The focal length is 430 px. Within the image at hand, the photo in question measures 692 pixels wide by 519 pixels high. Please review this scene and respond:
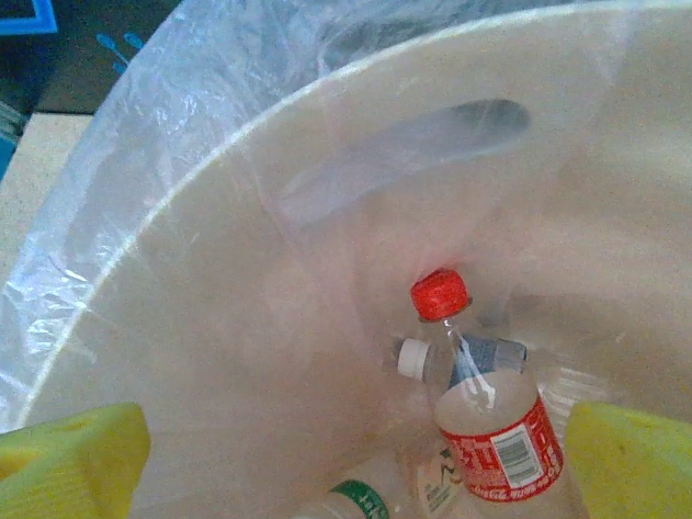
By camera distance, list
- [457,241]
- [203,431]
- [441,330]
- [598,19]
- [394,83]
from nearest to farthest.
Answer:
[598,19] < [394,83] < [203,431] < [457,241] < [441,330]

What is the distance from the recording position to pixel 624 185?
0.146m

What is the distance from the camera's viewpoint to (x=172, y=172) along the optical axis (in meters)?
0.108

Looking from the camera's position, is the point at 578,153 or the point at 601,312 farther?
the point at 601,312

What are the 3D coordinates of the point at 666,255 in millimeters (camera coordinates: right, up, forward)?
(125, 2, 165)

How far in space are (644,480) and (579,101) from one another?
0.096m

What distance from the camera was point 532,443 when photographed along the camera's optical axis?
0.227 meters

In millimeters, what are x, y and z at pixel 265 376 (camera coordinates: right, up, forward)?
(-36, -53, 194)

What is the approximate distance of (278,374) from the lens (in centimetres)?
20.1

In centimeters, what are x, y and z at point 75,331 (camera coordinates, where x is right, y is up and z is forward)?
(-7.0, -1.9, 11.1)

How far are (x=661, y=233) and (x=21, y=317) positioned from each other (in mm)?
205

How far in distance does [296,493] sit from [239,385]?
97mm

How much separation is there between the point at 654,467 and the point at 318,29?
0.369ft

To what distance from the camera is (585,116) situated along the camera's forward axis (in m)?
0.124

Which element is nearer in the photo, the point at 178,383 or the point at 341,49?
the point at 341,49

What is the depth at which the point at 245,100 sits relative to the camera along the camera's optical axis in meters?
0.108

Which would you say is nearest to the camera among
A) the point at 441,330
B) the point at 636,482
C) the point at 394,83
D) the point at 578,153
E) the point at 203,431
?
the point at 636,482

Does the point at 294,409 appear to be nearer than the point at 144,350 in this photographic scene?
No

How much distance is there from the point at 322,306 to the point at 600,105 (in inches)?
5.35

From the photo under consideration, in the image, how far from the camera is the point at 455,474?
0.284 m

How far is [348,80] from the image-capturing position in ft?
0.364

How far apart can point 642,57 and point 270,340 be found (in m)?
0.157

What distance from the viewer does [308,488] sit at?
24.7cm
